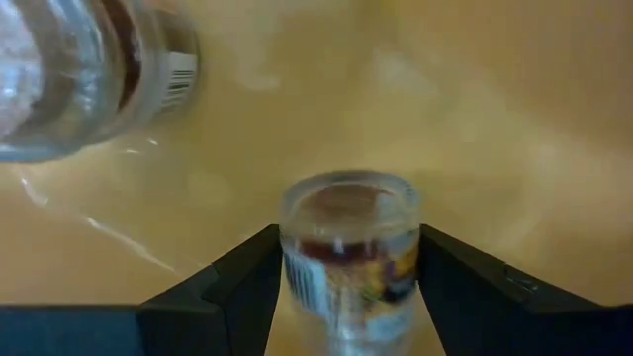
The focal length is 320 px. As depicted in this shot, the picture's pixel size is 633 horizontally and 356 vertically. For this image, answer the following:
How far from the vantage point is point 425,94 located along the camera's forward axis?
0.359ft

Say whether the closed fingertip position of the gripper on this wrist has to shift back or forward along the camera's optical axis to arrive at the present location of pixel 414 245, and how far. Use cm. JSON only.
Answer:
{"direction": "back", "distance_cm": 2.2}

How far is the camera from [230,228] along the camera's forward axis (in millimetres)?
127

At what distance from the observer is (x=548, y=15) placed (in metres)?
0.103

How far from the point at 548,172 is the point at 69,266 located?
0.645 feet

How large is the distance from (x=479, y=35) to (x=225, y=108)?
0.088m

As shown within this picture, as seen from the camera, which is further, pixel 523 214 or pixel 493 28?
pixel 523 214

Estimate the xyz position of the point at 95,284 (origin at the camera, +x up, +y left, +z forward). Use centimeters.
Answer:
(-4.4, 9.6, 13.6)

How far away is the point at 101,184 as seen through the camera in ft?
0.386

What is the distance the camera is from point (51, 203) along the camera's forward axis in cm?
12.0

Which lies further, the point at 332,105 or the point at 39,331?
the point at 332,105

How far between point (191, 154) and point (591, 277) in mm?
179

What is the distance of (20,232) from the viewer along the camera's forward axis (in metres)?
0.125

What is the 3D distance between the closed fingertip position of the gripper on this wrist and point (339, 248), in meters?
0.032

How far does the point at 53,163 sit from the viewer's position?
0.374 ft

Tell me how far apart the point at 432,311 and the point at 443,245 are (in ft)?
0.066

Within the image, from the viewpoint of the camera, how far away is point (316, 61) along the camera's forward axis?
104 millimetres

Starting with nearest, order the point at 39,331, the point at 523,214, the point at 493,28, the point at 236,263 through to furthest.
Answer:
the point at 39,331, the point at 236,263, the point at 493,28, the point at 523,214

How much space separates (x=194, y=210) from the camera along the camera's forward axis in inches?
4.85

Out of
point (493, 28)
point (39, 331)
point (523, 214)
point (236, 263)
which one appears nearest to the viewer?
point (39, 331)

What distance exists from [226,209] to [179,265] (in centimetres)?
3.4

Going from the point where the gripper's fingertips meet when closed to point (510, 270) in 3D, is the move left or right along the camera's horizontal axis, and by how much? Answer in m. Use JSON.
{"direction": "right", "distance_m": 0.033}

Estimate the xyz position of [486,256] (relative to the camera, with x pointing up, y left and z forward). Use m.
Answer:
(-0.019, -0.041, 0.079)

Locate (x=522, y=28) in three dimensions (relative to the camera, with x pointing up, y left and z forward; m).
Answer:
(0.050, -0.067, 0.104)

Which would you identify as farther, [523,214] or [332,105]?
[523,214]

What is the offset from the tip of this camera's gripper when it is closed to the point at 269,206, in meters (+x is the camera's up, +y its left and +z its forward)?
(0.009, 0.029, 0.014)
